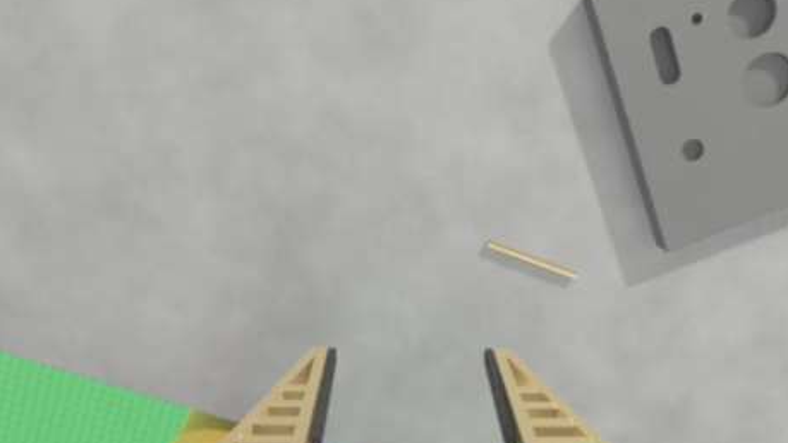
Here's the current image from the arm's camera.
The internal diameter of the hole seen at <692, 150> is 1.4cm.
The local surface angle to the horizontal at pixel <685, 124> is 0 deg.
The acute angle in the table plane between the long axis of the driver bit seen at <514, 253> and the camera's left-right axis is 21 deg.
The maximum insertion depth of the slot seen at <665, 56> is 1.0cm.
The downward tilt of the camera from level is 76 deg.
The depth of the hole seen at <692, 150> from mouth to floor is 0.6cm.
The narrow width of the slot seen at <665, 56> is 1.3cm.
